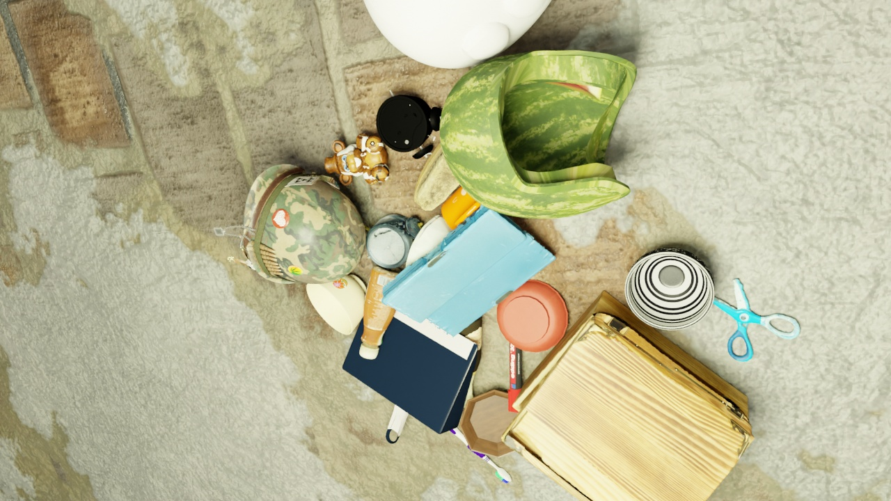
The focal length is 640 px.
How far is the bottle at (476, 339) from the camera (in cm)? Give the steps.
Edge pixels: (471, 323), (471, 399)
Physical span ≈ 13.3 cm
Span in the image = 399 − 323 = 76 px
Distance from the camera = focal length × physical span / span in the image = 640 × 13.3 / 76 = 112.0 cm
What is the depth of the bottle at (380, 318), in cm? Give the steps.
Edge pixels: (383, 269), (374, 359)
Physical span ≈ 16.1 cm
Span in the image = √((383 − 374)² + (359 − 269)²) = 90 px
Distance from the camera = focal length × physical span / span in the image = 640 × 16.1 / 90 = 114.5 cm
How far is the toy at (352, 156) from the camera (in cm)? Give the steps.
Edge pixels: (324, 159), (387, 159)
Physical span ≈ 10.5 cm
Span in the image = 387 − 324 = 63 px
Distance from the camera = focal length × physical span / span in the image = 640 × 10.5 / 63 = 106.7 cm
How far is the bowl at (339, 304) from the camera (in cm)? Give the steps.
Edge pixels: (349, 274), (349, 335)
Physical span ≈ 11.0 cm
Span in the image = 335 − 274 = 61 px
Distance from the camera = focal length × physical span / span in the image = 640 × 11.0 / 61 = 115.4 cm
